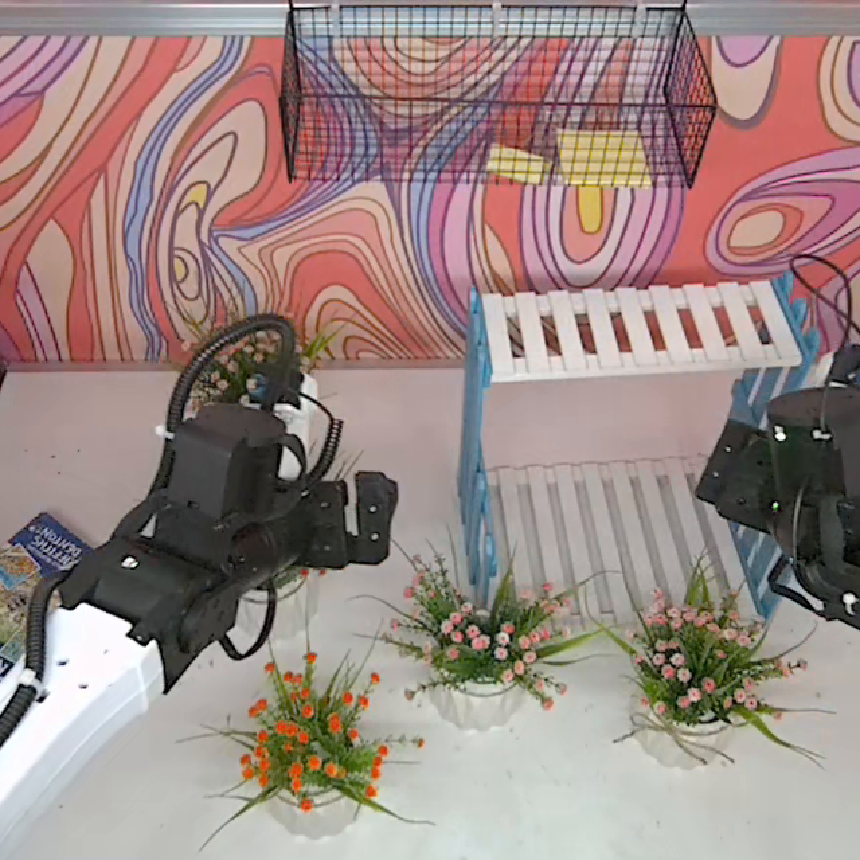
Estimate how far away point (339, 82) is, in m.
0.993
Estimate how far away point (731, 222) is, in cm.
112.6
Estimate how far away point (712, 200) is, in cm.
111.0
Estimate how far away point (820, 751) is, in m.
0.751
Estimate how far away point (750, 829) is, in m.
0.875
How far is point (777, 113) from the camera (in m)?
1.022
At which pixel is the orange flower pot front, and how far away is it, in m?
(303, 759), 0.749 m
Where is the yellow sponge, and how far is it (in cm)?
(582, 163), 85.0 cm
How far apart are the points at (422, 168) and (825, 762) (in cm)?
70.8
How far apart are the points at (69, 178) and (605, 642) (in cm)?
74.3
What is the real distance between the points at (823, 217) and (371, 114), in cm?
52.8
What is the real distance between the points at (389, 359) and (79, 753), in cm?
82.2
